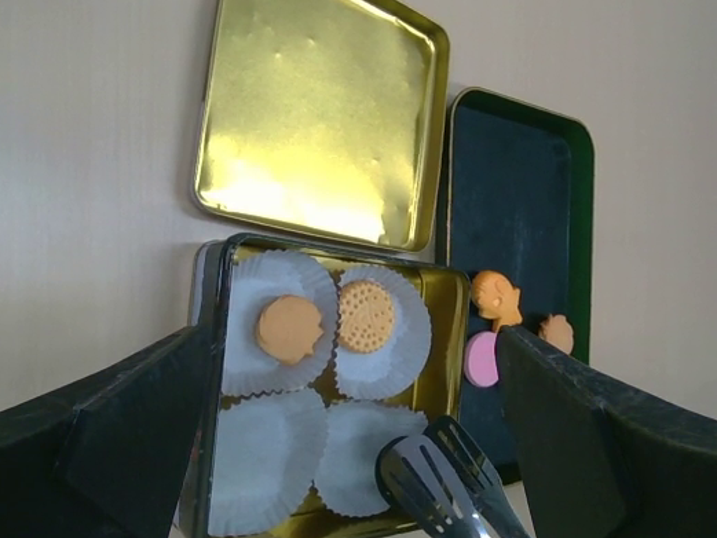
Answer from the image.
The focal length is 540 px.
### In this image, is point x=178, y=204 over 600 mm away from the camera?
no

### Need the farther of point x=40, y=390 and point x=225, y=233 from the camera.
point x=225, y=233

### farther from camera: point x=91, y=344 or point x=610, y=69?
point x=610, y=69

### Estimate how far from the lens point x=127, y=282 is. Measure in mm. A rough figure will do.
295 mm

